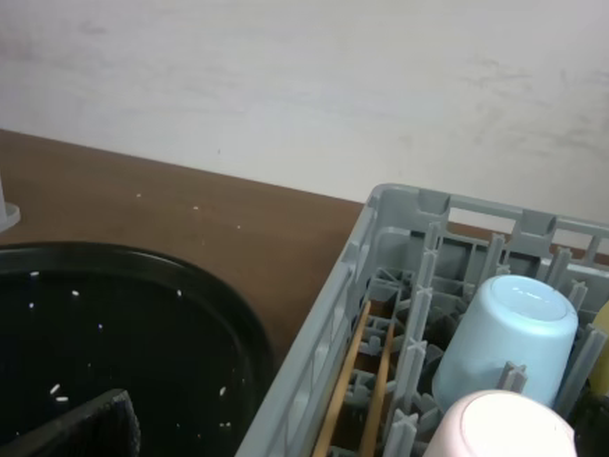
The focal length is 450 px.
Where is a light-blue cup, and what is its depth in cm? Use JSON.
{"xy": [516, 329], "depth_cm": 24.2}
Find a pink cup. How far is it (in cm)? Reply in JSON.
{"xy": [500, 454], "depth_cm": 16.7}
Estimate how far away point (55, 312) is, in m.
0.359
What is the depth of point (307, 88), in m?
0.586
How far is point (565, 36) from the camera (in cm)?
49.5
